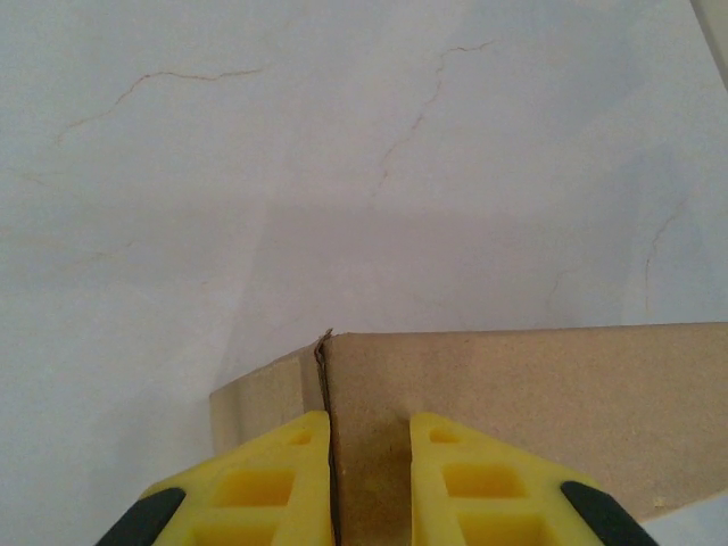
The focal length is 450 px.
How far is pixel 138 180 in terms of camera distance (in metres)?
0.239

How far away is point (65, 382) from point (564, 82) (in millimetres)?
461

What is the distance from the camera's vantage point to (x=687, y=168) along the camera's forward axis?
0.479m

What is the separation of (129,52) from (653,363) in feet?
0.972

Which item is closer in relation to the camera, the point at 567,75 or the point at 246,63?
the point at 246,63

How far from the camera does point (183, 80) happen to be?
0.871ft

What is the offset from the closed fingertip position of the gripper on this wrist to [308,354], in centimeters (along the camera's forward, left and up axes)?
(0.6, 1.4, 1.7)

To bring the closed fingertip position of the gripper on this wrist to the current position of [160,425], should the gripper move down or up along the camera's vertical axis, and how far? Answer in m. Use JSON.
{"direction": "down", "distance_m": 0.039}

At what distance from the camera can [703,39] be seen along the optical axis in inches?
22.92

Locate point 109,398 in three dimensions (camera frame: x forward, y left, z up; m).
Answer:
(0.207, 0.119, -0.059)

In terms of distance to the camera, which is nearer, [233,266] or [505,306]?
[233,266]

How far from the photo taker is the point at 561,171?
1.274ft

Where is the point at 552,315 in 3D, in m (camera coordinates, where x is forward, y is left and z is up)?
(0.338, -0.142, -0.033)

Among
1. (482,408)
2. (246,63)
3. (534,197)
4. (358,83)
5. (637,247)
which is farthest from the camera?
(637,247)

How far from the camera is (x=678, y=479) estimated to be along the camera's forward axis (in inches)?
4.95

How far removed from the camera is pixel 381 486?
8.4cm

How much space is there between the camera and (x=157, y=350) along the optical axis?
8.69 inches

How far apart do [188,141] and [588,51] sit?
0.420 m

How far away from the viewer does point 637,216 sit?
1.368ft

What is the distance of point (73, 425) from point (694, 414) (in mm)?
240

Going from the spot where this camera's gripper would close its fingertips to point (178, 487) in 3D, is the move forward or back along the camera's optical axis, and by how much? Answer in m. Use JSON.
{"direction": "back", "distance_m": 0.029}

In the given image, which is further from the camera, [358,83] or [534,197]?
[534,197]

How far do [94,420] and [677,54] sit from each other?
0.695 m

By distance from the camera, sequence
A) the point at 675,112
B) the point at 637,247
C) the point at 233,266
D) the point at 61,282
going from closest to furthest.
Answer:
the point at 61,282 < the point at 233,266 < the point at 637,247 < the point at 675,112

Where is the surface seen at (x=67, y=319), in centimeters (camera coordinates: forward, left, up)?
(20.9, 14.0, -2.2)

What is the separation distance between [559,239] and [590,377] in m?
0.273

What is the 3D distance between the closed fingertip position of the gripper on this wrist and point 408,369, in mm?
17
